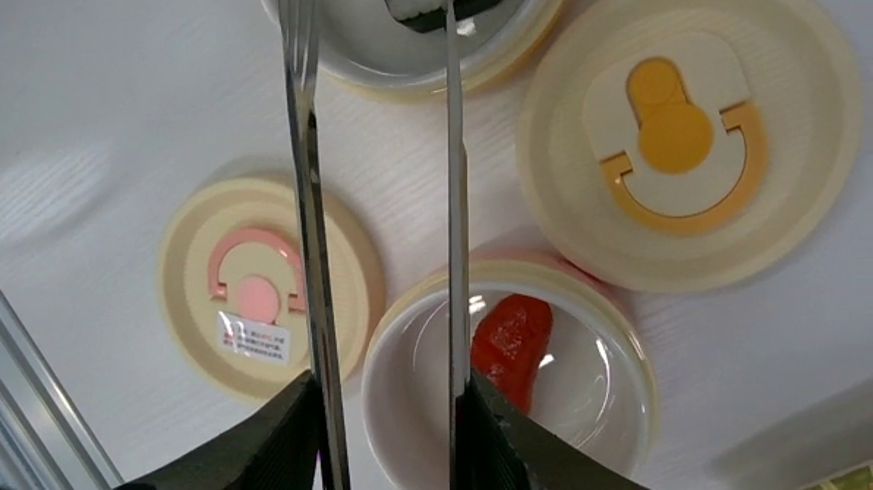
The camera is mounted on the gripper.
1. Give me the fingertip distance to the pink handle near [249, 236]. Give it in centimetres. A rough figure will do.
Approximately 15 centimetres.
